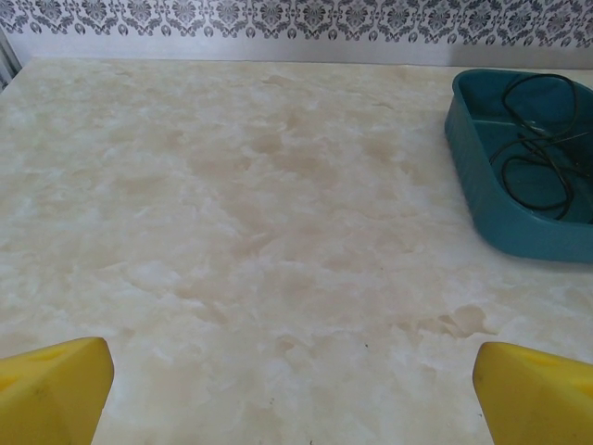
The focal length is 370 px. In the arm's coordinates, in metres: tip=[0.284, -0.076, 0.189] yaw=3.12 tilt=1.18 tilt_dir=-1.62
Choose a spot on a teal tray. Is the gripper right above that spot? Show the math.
Teal tray: at (547, 235)
Where the gripper would land: below the picture
Offset right in the picture ≈ 0.216 m
Offset up in the picture ≈ 0.153 m
Picture right, in the arm's axes = (cos(yaw), sin(yaw)) = (cos(3.12), sin(3.12)) = (-1.000, 0.022)
Picture up, in the arm's axes = (-sin(yaw), cos(yaw)) = (-0.022, -1.000)
Move = offset right × picture right + offset up × picture up = 0.216 × (-1.000, 0.022) + 0.153 × (-0.022, -1.000) = (-0.219, -0.148) m
Goal = tip + move = (0.284, -0.076) + (-0.219, -0.148) = (0.065, -0.224) m
Length of the move = √((-0.219)² + (-0.148)²) = 0.264 m
Lined up (within 0.02 m)? 0.264 ≥ 0.02, so no
